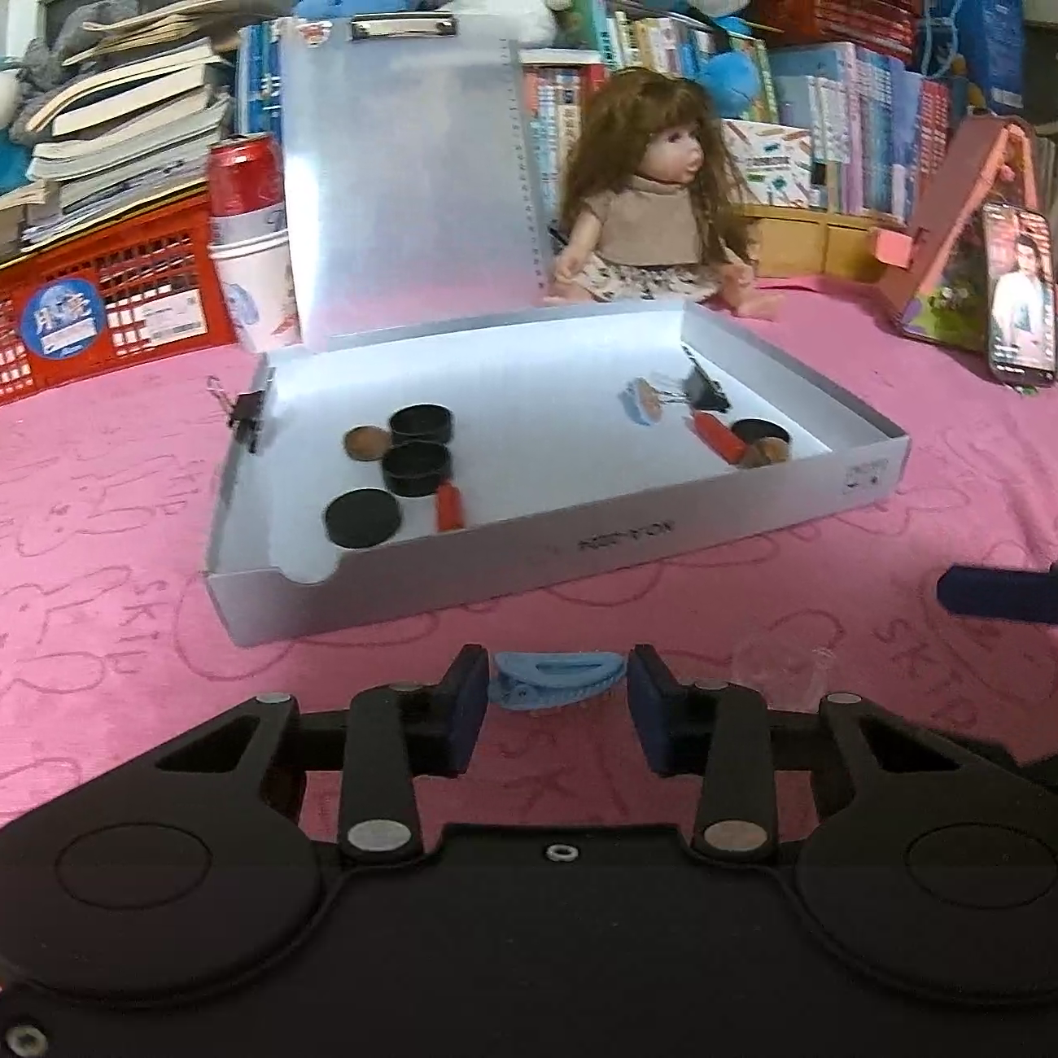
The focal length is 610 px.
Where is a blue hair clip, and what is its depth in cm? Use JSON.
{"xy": [553, 680], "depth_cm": 15.7}
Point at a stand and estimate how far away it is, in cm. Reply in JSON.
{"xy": [950, 224], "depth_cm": 43.0}
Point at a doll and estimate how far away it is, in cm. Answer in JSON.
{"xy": [647, 220], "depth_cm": 49.2}
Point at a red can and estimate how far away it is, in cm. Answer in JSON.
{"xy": [244, 176], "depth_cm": 36.4}
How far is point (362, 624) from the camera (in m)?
0.204
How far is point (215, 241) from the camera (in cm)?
39.3
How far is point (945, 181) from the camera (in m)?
0.455
